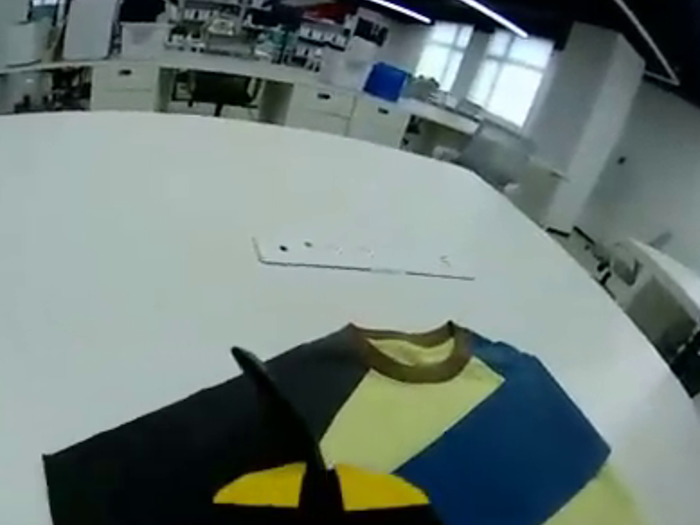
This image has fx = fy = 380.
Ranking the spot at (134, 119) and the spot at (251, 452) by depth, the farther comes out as the spot at (134, 119).
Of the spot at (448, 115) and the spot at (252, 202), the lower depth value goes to the spot at (252, 202).
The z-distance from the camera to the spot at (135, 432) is 19 cm.
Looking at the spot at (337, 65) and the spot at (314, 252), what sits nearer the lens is the spot at (314, 252).
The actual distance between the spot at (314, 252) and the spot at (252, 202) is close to 13 cm.
